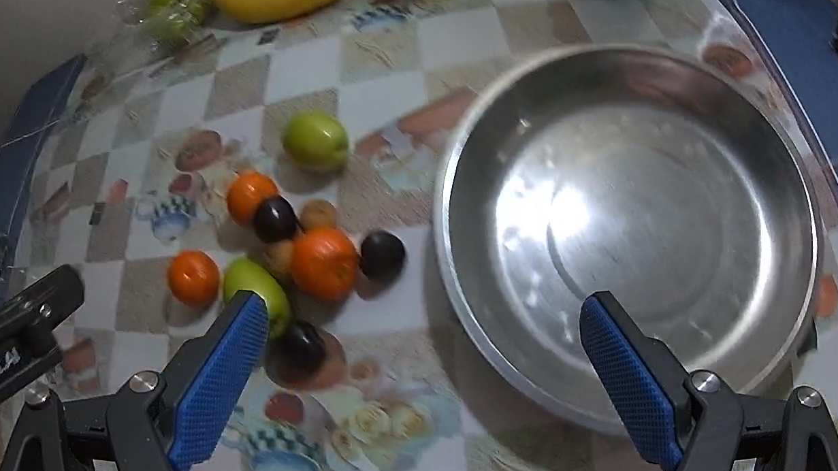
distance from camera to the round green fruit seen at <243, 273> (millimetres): 228
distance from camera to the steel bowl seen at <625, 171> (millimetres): 244
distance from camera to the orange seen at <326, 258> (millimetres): 219
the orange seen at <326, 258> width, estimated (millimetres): 37
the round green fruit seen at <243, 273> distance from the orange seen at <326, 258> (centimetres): 6
